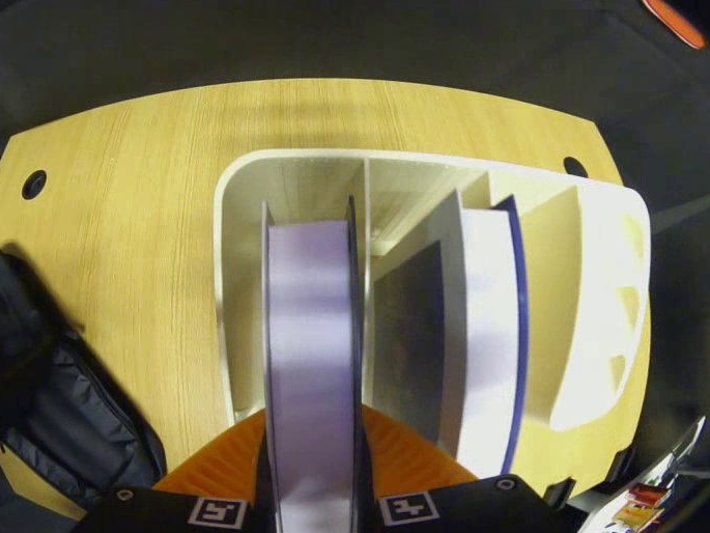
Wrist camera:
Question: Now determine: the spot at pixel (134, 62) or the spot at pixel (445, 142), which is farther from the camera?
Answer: That would be the spot at pixel (445, 142).

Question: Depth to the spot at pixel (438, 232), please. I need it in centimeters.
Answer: That's 16.2 centimetres.

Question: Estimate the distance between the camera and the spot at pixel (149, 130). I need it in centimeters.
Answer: The depth is 35.9 centimetres.

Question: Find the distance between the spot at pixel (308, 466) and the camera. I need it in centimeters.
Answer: Roughly 10.4 centimetres.

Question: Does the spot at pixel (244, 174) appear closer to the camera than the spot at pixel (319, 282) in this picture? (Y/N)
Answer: N

